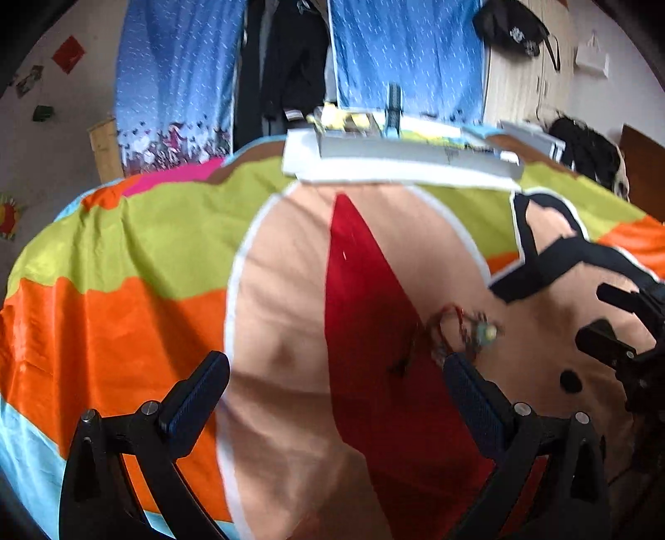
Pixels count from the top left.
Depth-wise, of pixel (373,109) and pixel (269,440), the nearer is pixel (269,440).
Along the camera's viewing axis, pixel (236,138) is 87.2 cm out.
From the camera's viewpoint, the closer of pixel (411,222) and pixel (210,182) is pixel (411,222).
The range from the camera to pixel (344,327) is 20.8 cm.
